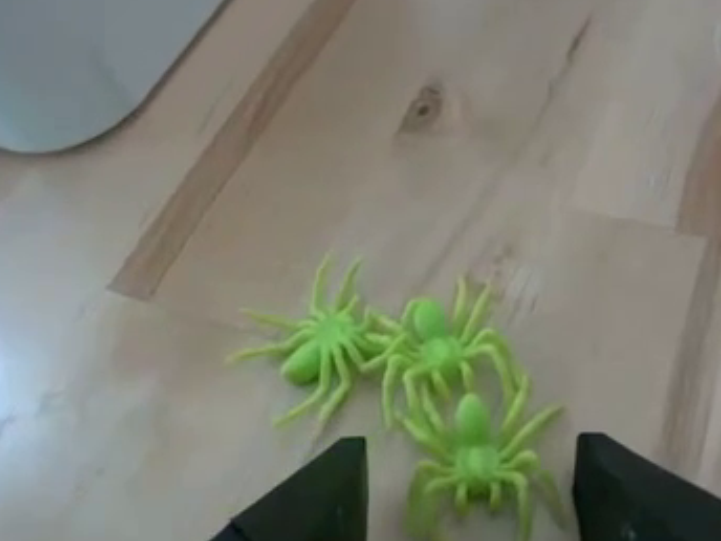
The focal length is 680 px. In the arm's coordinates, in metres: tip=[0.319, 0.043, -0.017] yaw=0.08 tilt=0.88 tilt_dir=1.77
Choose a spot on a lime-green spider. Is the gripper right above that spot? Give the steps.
Lime-green spider: pixel (432, 344)
Where the gripper would land: (475, 468)
Gap right in the image ~ -0.005 m
Gap up in the image ~ 0.020 m
Image right, in the arm's axes = (cos(yaw), sin(yaw)) = (cos(0.08), sin(0.08)) = (0.997, 0.080)
Image up, in the arm's axes = (-sin(yaw), cos(yaw)) = (-0.080, 0.997)
Move = gap right * image right + gap up * image up = -0.005 * (0.997, 0.080) + 0.020 * (-0.080, 0.997) = (-0.007, 0.020) m
Target = tip + move = (0.319, 0.043) + (-0.007, 0.020) = (0.312, 0.063) m
Length of the move = sqrt((-0.007)**2 + 0.020**2) = 0.021 m
Lined up (within 0.02 m)? 0.021 >= 0.02, so no
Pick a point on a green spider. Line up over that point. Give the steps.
Green spider: pixel (330, 344)
Where the gripper would land: (475, 468)
Gap right in the image ~ -0.023 m
Gap up in the image ~ 0.022 m
Image right, in the arm's axes = (cos(yaw), sin(yaw)) = (cos(0.08), sin(0.08)) = (0.997, 0.080)
Image up, in the arm's axes = (-sin(yaw), cos(yaw)) = (-0.080, 0.997)
Move = gap right * image right + gap up * image up = -0.023 * (0.997, 0.080) + 0.022 * (-0.080, 0.997) = (-0.025, 0.020) m
Target = tip + move = (0.319, 0.043) + (-0.025, 0.020) = (0.294, 0.063) m
Length of the move = sqrt((-0.025)**2 + 0.020**2) = 0.032 m
Already lined up (within 0.02 m)? 0.032 >= 0.02, so no
